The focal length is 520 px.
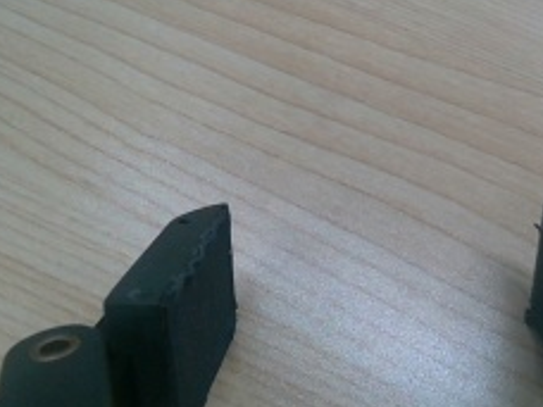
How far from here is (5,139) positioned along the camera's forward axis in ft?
0.463

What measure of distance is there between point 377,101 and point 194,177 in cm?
5.1

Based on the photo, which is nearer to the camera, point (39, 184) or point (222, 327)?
point (222, 327)

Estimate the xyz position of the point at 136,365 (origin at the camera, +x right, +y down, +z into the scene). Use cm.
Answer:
(-1.6, 2.0, 6.7)

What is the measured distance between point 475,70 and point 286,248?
72 mm

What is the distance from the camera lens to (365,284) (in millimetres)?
109

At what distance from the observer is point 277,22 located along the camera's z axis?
0.153m

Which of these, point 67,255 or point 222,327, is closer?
point 222,327

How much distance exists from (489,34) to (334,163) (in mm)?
62

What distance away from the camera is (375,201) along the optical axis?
119mm

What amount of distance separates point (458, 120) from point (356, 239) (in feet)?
0.141

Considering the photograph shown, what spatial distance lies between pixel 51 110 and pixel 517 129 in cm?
12.1

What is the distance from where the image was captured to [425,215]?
115 mm

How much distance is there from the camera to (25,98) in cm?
14.8

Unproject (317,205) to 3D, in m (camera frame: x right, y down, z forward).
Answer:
(0.011, 0.001, 0.120)

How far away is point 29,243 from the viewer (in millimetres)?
124

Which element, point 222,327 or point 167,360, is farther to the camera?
point 222,327

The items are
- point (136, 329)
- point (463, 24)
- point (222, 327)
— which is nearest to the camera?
point (136, 329)

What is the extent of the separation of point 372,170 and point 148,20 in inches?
3.29

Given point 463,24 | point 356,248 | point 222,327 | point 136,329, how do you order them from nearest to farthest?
1. point 136,329
2. point 222,327
3. point 356,248
4. point 463,24

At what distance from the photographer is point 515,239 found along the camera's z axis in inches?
4.30

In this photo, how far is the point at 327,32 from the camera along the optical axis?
0.486 ft

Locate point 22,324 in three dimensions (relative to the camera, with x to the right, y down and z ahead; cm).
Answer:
(-5.1, 2.5, 11.5)
